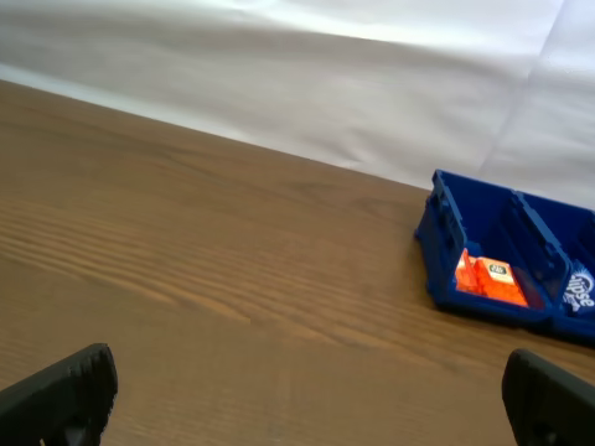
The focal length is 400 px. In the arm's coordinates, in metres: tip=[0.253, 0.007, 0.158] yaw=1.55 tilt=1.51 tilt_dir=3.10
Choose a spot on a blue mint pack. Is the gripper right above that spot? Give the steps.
Blue mint pack: pixel (589, 305)
Going straight down, the gripper lands: below the image
Offset right in the image ≈ 0.291 m
Offset up in the image ≈ 0.234 m
Image right, in the arm's axes = (cos(yaw), sin(yaw)) = (cos(1.55), sin(1.55)) = (0.021, 1.000)
Image up, in the arm's axes = (-sin(yaw), cos(yaw)) = (-1.000, 0.021)
Move = offset right × image right + offset up × image up = 0.291 × (0.021, 1.000) + 0.234 × (-1.000, 0.021) = (-0.228, 0.296) m
Target = tip + move = (0.253, 0.007) + (-0.228, 0.296) = (0.025, 0.303) m
Distance to move = √((-0.228)² + 0.296²) = 0.374 m
Lined up (within 0.02 m)? 0.374 ≥ 0.02, so no
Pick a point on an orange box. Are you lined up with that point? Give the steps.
Orange box: pixel (496, 279)
Going straight down, the gripper lands: below the image
Offset right in the image ≈ 0.206 m
Offset up in the image ≈ 0.250 m
Image right, in the arm's axes = (cos(yaw), sin(yaw)) = (cos(1.55), sin(1.55)) = (0.021, 1.000)
Image up, in the arm's axes = (-sin(yaw), cos(yaw)) = (-1.000, 0.021)
Move = offset right × image right + offset up × image up = 0.206 × (0.021, 1.000) + 0.250 × (-1.000, 0.021) = (-0.246, 0.211) m
Target = tip + move = (0.253, 0.007) + (-0.246, 0.211) = (0.007, 0.218) m
Distance to move = √((-0.246)² + 0.211²) = 0.324 m
Lined up (within 0.02 m)? 0.324 ≥ 0.02, so no
